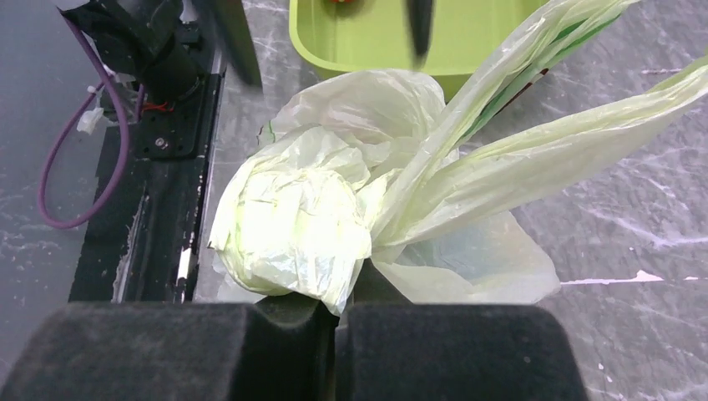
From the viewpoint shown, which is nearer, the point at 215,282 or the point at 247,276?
the point at 247,276

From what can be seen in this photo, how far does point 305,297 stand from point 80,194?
43.2cm

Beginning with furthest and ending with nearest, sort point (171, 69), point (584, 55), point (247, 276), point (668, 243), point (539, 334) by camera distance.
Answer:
point (584, 55), point (171, 69), point (668, 243), point (247, 276), point (539, 334)

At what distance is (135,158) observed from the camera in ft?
1.328

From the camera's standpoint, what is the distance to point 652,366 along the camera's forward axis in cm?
29.7

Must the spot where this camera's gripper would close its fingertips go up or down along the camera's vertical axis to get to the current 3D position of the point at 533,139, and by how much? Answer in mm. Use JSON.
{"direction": "up", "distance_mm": 37}

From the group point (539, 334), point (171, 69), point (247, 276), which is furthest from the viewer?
point (171, 69)

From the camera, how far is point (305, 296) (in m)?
0.084

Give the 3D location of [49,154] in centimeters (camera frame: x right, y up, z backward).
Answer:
(-36.3, 5.1, -41.8)

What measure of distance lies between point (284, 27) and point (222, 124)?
0.516 feet

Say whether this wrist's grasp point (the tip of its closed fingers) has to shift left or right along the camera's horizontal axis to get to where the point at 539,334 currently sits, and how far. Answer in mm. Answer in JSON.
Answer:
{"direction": "right", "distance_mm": 22}

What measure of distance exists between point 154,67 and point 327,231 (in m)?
0.381

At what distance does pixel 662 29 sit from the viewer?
0.418 m

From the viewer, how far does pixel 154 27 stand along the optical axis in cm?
33.1

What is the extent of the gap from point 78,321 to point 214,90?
0.452m

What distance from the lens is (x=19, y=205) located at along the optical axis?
0.398 metres

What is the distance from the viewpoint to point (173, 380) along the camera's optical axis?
30 millimetres

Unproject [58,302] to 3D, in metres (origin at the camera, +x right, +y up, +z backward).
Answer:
(-0.298, -0.102, -0.353)

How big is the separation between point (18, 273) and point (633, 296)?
1.951ft

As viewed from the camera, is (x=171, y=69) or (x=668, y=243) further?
(x=171, y=69)

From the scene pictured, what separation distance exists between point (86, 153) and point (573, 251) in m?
0.532

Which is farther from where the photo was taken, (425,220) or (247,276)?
(425,220)

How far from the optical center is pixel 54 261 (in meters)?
0.370

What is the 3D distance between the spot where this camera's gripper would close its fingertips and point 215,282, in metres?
0.253

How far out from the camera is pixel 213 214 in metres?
0.379

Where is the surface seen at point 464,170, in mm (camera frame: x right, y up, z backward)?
(32, 9, -113)

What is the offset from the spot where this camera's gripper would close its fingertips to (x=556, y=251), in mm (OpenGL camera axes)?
(188, -31, -186)
